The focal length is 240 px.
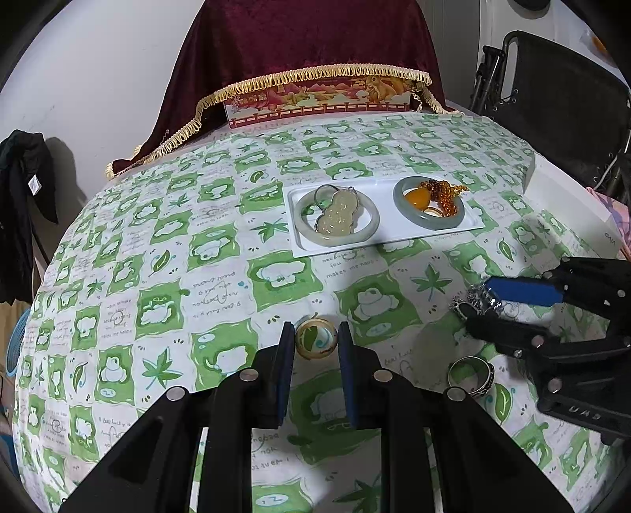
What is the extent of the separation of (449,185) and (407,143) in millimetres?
141

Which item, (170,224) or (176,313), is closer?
(176,313)

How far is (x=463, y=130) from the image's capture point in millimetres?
358

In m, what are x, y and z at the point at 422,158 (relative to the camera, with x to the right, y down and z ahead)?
(0.132, -0.138, 0.263)

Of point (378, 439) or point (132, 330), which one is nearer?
point (378, 439)

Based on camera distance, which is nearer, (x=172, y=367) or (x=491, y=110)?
(x=172, y=367)

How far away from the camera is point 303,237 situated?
7.26 inches

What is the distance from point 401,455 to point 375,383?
0.098 ft

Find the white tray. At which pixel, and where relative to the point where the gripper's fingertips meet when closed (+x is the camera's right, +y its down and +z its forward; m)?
[386,231], offset (0.056, -0.064, 0.058)

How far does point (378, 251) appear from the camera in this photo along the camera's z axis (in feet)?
0.578

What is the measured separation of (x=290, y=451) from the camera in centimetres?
9.4

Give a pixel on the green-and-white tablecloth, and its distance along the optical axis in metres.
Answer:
[343, 272], 0.164 metres

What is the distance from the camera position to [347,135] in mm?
308

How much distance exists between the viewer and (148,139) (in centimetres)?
33.9

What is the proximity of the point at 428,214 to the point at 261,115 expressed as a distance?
0.401 metres

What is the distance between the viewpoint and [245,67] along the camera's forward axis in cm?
31.3

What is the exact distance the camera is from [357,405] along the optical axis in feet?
0.227

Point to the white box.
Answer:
(572, 213)

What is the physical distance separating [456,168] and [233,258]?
0.277 m

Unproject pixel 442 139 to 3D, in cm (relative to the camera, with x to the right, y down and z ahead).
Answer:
(20.5, -21.1, 31.9)
